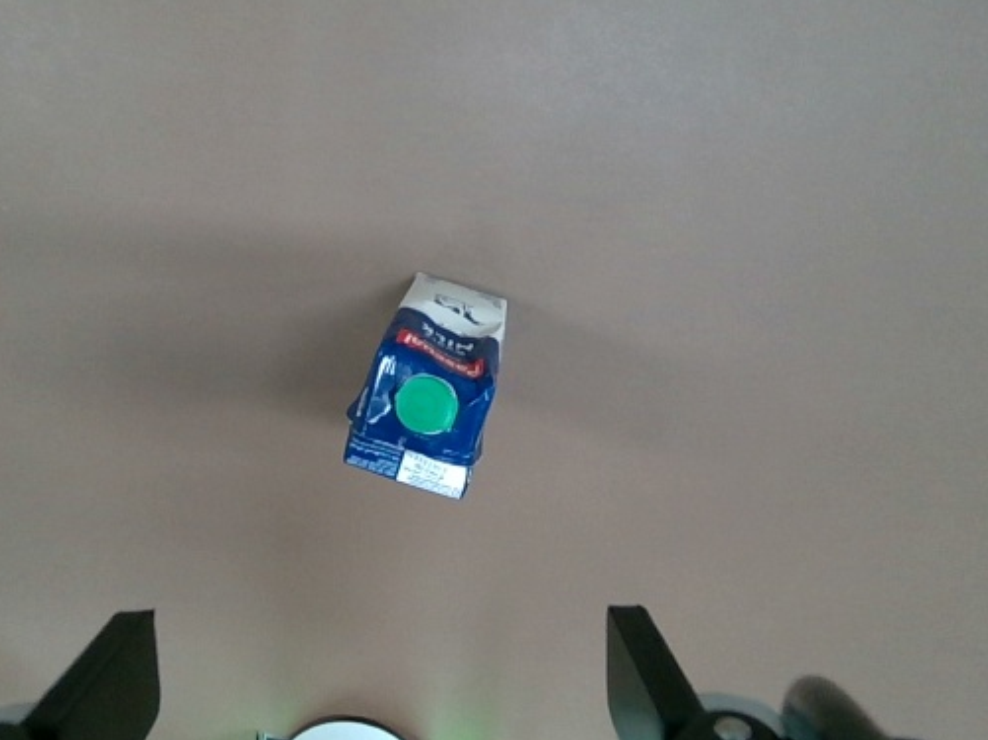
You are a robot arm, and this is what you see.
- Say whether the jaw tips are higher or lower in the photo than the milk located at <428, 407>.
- Lower.
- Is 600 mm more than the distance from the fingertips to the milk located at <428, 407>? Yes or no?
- Yes.
